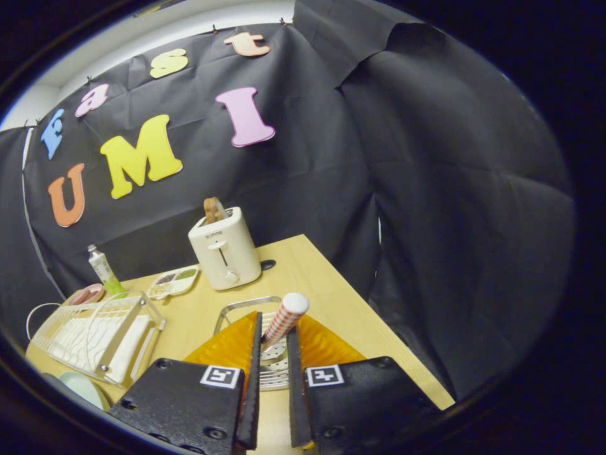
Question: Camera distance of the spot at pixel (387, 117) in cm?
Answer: ~50.9 cm

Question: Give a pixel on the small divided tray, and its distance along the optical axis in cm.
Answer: (173, 281), 46.5 cm

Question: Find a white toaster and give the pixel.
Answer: (225, 249)

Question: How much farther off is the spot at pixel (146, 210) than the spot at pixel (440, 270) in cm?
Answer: ~7.6 cm

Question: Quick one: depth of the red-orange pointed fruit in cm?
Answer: I can't find the red-orange pointed fruit in this picture.

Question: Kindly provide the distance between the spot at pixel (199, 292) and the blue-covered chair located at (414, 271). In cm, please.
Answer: I don't see any blue-covered chair in this image.

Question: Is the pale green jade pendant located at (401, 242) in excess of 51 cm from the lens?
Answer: I don't see the pale green jade pendant anywhere in the frame.

